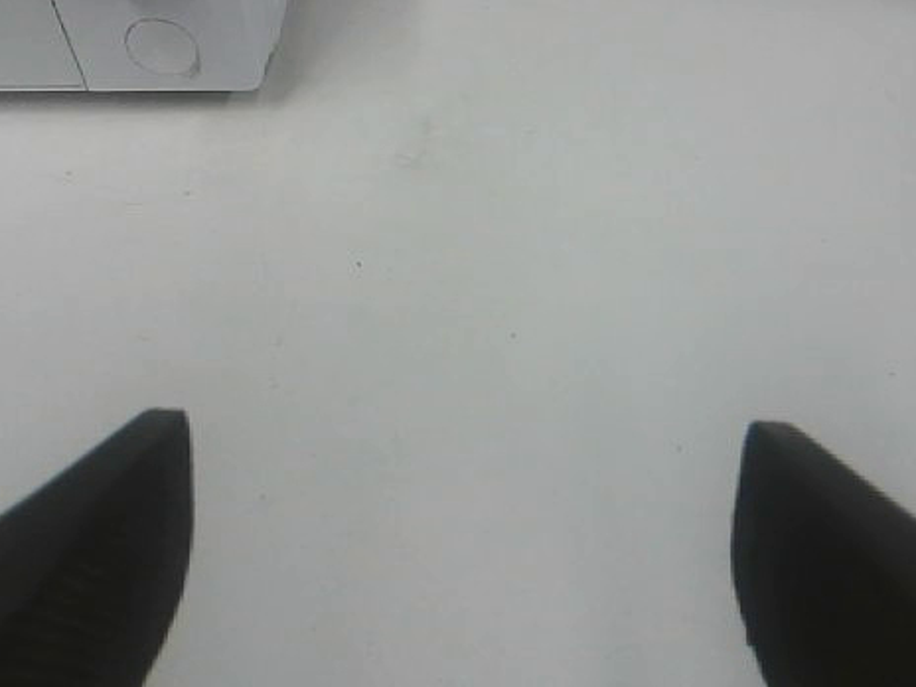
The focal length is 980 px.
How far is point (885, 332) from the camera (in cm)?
41.6
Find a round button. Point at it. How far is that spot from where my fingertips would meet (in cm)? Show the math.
Where the fingertips would meet: pixel (476, 485), depth ~ 12.0 cm
Round button: pixel (164, 46), depth ~ 49.3 cm
Forward = object depth - fingertip depth = 49.3 - 12.0 = 37.3 cm
Right of the fingertips ~ -15.4 cm
Down from the fingertips ~ -12.2 cm
Total distance = sqrt(forward**2 + right**2 + down**2) = sqrt(37.3**2 + (-15.4)**2 + (-12.2)**2) = 42.2 cm
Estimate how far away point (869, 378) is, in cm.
40.1
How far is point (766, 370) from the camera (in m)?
0.404
